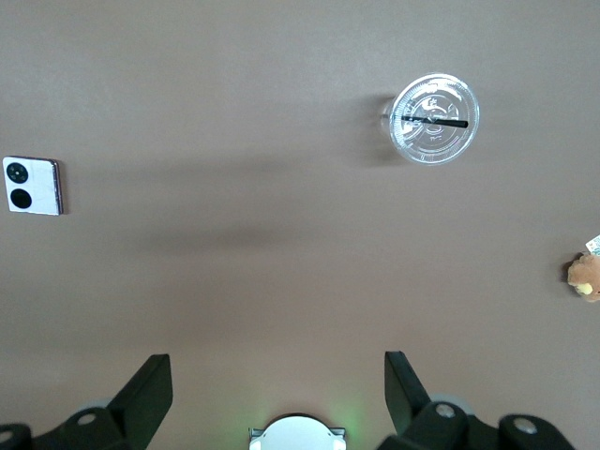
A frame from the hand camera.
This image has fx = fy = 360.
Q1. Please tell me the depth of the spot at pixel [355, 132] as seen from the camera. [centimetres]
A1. The estimated depth of the spot at pixel [355, 132] from the camera is 53.4 centimeters.

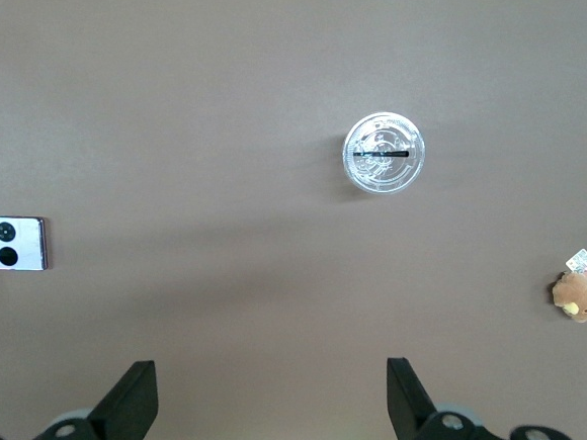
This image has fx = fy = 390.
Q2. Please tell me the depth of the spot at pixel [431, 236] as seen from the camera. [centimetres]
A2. The estimated depth of the spot at pixel [431, 236] from the camera is 62.1 centimeters.

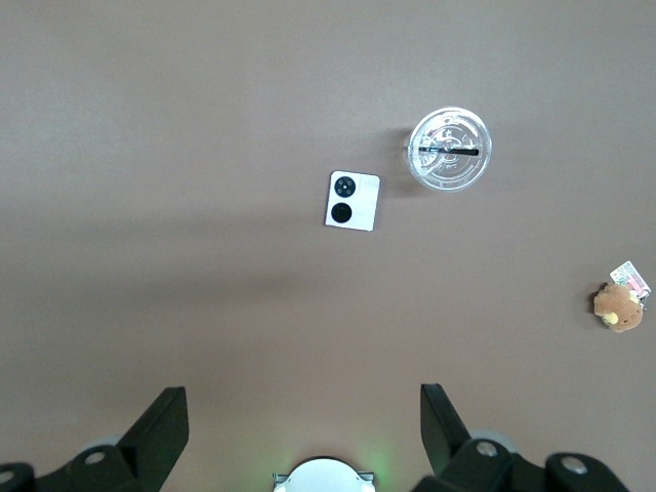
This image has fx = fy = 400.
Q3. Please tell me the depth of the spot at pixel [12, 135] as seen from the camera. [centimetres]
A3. The estimated depth of the spot at pixel [12, 135] from the camera is 59.6 centimeters.

